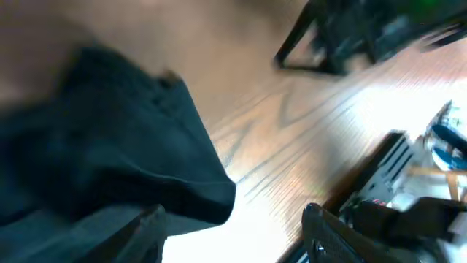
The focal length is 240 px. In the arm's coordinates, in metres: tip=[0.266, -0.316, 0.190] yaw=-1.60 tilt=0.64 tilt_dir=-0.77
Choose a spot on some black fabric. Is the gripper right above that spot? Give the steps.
Black fabric: pixel (110, 161)
Spot straight below the gripper: (156, 161)
Offset right in the image ≈ -0.047 m
Offset up in the image ≈ 0.003 m
Image right, in the arm's axes = (cos(yaw), sin(yaw)) = (cos(-1.60), sin(-1.60)) = (-0.029, -1.000)
Image up, in the arm's axes = (-sin(yaw), cos(yaw)) = (1.000, -0.029)
Move = offset right * image right + offset up * image up = -0.047 * (-0.029, -1.000) + 0.003 * (1.000, -0.029) = (0.004, 0.047) m
Target = tip + move = (0.266, -0.316) + (0.004, 0.047) = (0.270, -0.269) m
Length of the move = sqrt(0.004^2 + 0.047^2) = 0.047 m
Lined up (within 0.02 m)? 0.047 >= 0.02, so no
